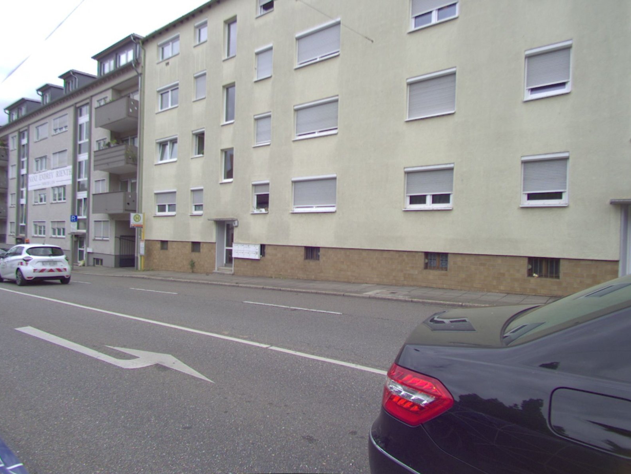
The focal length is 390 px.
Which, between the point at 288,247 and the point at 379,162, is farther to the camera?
the point at 288,247

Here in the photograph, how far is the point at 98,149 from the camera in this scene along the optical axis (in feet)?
88.9

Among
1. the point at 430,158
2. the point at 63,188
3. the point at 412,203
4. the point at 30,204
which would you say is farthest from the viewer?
the point at 30,204

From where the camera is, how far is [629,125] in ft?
32.7

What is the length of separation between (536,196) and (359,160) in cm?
569

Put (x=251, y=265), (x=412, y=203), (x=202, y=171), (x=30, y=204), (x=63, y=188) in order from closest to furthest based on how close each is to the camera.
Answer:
1. (x=412, y=203)
2. (x=251, y=265)
3. (x=202, y=171)
4. (x=63, y=188)
5. (x=30, y=204)

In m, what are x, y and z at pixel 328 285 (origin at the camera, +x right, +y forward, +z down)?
(0.46, 14.08, 1.67)

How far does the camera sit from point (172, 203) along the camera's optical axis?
21350 mm

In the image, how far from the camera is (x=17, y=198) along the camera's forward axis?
119 feet

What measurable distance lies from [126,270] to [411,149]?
19.5 meters

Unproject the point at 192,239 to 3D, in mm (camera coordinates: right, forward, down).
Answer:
(-6337, 19981, 142)

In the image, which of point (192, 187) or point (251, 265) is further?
point (192, 187)

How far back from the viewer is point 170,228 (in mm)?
21250

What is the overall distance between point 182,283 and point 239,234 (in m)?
3.33

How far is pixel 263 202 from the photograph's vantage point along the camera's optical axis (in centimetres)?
1830

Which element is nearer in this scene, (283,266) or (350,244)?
(350,244)

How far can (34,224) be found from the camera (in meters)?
34.1

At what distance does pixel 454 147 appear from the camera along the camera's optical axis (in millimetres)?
12380

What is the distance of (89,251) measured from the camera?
26.9 m

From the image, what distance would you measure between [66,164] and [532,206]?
32267 mm

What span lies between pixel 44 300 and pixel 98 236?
18174 mm

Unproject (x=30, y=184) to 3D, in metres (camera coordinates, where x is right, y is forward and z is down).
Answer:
(-25.82, 34.33, -4.60)

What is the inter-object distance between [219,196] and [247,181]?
6.55ft
